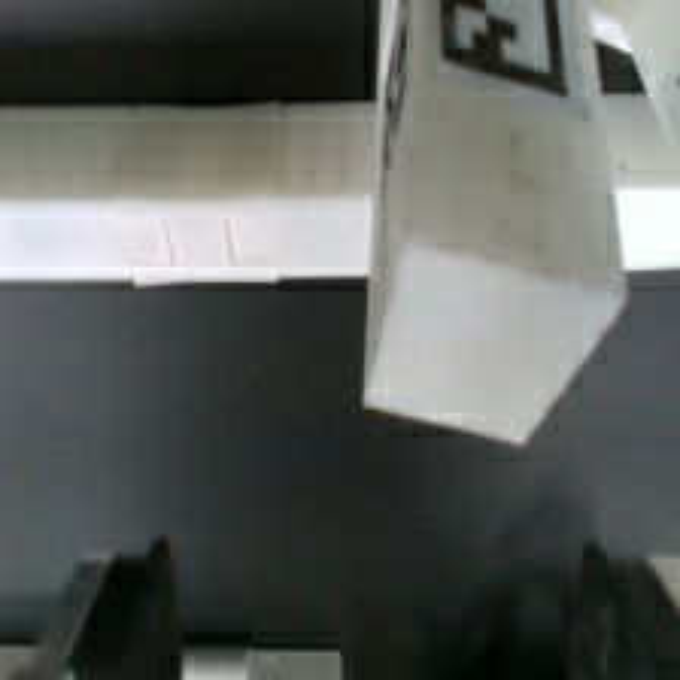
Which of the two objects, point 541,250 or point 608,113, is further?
point 608,113

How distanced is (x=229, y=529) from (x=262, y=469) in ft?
0.15

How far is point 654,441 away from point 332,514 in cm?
17.9

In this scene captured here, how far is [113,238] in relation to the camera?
15.6 cm

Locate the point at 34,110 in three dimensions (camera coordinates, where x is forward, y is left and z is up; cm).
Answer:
(16.9, 10.9, 4.4)

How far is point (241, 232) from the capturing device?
155 millimetres

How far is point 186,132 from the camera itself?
0.16 m

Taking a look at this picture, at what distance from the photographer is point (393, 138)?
80 mm

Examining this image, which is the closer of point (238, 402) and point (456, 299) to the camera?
point (456, 299)

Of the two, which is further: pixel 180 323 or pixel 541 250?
pixel 180 323

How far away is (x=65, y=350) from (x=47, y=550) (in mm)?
124

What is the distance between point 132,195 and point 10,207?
0.04 metres

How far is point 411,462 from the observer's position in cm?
26.7

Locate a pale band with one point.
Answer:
(183, 198)

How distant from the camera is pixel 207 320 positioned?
218 millimetres

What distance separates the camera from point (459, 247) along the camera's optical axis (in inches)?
2.43

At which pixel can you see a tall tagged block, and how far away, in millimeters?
(487,244), 62 millimeters

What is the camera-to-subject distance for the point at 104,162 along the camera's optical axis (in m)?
0.16

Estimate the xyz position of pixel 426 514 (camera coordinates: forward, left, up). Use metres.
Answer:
(0.290, -0.049, -0.061)
